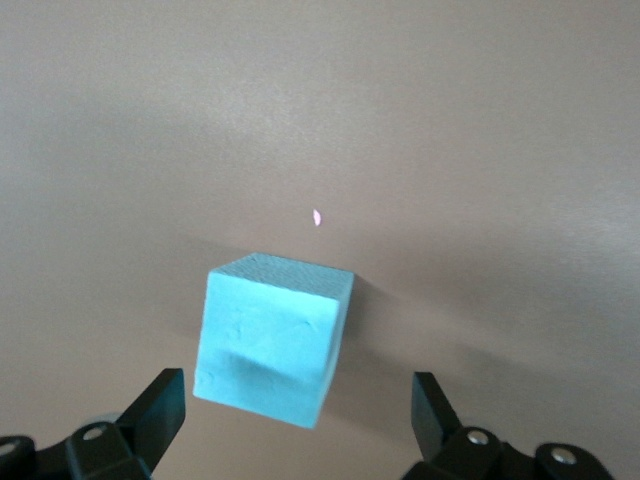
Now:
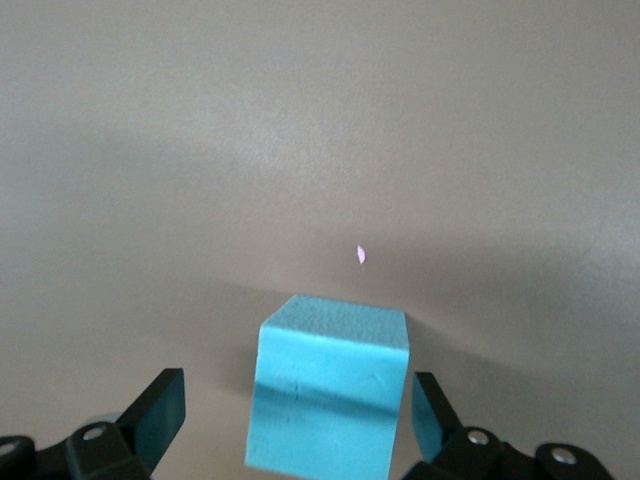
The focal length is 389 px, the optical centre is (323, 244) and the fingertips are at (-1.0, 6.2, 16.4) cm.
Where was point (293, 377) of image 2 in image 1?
[236, 319]
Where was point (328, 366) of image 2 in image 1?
[268, 310]
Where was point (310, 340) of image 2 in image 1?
[253, 287]
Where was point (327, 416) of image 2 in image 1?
[265, 356]
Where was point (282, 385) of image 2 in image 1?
[226, 326]
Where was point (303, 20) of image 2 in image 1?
out of view
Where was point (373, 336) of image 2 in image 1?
[311, 287]
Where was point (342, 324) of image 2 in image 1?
[287, 276]
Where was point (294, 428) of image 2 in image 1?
[236, 365]
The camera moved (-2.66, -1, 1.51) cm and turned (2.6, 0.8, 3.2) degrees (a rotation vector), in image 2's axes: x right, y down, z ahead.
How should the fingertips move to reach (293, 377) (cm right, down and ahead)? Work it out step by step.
Same point in image 1: (236, 319)
Lens distortion: small
With the camera's turn undone = (236, 319) rotated by (-2.6, -0.8, -3.2) degrees = (234, 343)
Disparity in x = 234 - 293 = -59 px
Pixels from centre = 234 - 323 = -89 px
Depth = (focal length * move right - pixels from centre * move ahead) / disparity = (389 * (-2.66) - (-89) * 1.51) / (-59) = (-1034.74 - (-134.39)) / (-59) = -900.35 / (-59) = 15.3 cm
Right of the camera = (x - centre x) * depth / focal length = (293 - 323) * 15.3 / 389 = -1.2 cm
Down from the camera = (y - centre y) * depth / focal length = (377 - 244) * 15.3 / 389 = 5.2 cm
Offset = (right, down, depth) - fingertips = (-1.2, 5.2, 15.3) - (-1.0, 6.2, 16.4) = (-0.2, -1.0, -1.1) cm
Would closing now pinch that exact spot? maybe
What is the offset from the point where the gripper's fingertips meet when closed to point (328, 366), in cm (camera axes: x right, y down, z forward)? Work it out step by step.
Same point in image 1: (268, 310)
Lens distortion: small
With the camera's turn undone = (268, 310) rotated by (-2.6, -0.8, -3.2) degrees = (266, 332)
Disparity in x = 266 - 328 = -62 px
Pixels from centre = 266 - 323 = -57 px
Depth = (focal length * move right - pixels from centre * move ahead) / disparity = (389 * (-2.66) - (-57) * 1.51) / (-62) = (-1034.74 - (-86.07)) / (-62) = -948.67 / (-62) = 15.3 cm
Right of the camera = (x - centre x) * depth / focal length = (328 - 323) * 15.3 / 389 = 0.2 cm
Down from the camera = (y - centre y) * depth / focal length = (366 - 244) * 15.3 / 389 = 4.8 cm
Offset = (right, down, depth) - fingertips = (0.2, 4.8, 15.3) - (-1.0, 6.2, 16.4) = (1.2, -1.4, -1.1) cm
Would closing now pinch that exact spot? maybe
